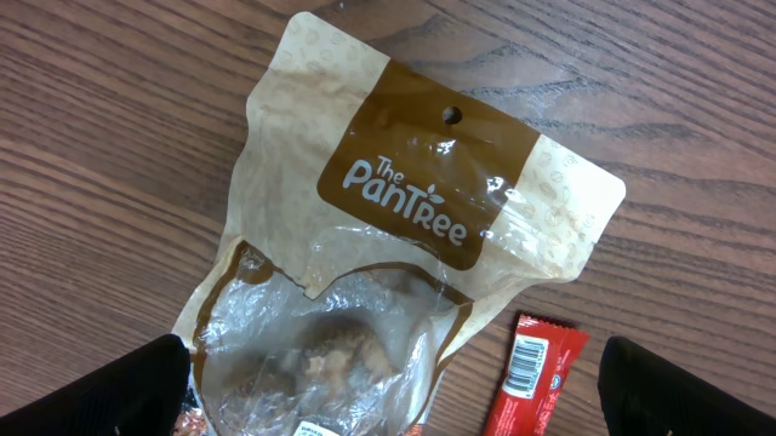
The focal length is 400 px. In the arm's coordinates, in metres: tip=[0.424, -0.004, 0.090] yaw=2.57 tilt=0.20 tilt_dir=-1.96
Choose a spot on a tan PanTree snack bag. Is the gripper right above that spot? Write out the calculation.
Tan PanTree snack bag: pixel (414, 207)
Spot straight below the gripper: (392, 260)
Gap right in the image: about 0.008 m
Gap up in the image: about 0.022 m
Image right, in the arm's axes = (cos(yaw), sin(yaw)) = (cos(2.57), sin(2.57)) = (-0.841, 0.541)
Image up, in the arm's axes = (-sin(yaw), cos(yaw)) = (-0.541, -0.841)
Move = gap right * image right + gap up * image up = 0.008 * (-0.841, 0.541) + 0.022 * (-0.541, -0.841) = (-0.019, -0.014) m
New position = tip + move = (0.424, -0.004) + (-0.019, -0.014) = (0.405, -0.018) m
Distance to move = sqrt((-0.019)^2 + (-0.014)^2) = 0.024 m
Lined up (within 0.02 m)? 0.024 >= 0.02, so no
